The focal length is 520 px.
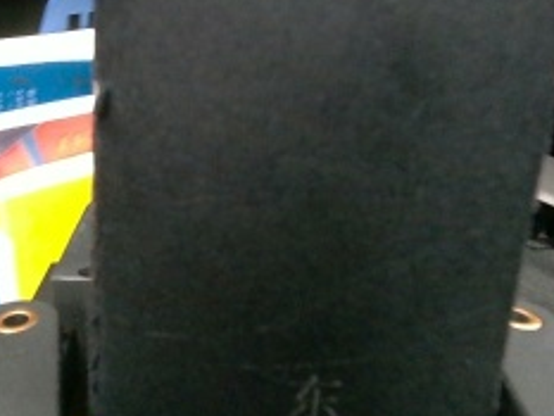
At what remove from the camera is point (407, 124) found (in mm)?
55

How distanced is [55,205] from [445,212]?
0.199 meters

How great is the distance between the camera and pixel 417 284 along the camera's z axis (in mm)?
60

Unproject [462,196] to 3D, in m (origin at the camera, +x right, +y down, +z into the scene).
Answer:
(0.019, -0.001, 0.059)

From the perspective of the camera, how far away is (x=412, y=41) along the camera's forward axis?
0.173ft

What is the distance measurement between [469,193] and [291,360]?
0.026 meters

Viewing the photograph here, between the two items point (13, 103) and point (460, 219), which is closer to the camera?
point (460, 219)

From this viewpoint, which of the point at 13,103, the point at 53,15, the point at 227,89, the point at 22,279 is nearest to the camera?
the point at 227,89

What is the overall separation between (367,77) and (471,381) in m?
0.038

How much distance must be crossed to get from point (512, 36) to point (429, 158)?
0.014m

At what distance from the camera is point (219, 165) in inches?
2.12

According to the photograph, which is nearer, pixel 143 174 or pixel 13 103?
pixel 143 174

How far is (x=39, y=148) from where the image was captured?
0.223 meters

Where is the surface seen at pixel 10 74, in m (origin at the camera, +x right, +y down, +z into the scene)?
(-0.141, -0.071, 0.253)

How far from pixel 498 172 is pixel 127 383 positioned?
48mm

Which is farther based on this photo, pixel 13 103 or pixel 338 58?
pixel 13 103

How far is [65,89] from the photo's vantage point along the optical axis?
28.3cm

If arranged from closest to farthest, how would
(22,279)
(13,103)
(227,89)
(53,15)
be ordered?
(227,89) < (22,279) < (13,103) < (53,15)

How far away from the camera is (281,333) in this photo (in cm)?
5.9

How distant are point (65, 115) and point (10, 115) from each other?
2.4 centimetres

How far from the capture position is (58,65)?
271mm

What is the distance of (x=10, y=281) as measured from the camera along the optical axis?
0.730ft

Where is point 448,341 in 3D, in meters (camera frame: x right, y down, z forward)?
(0.019, 0.015, 0.063)
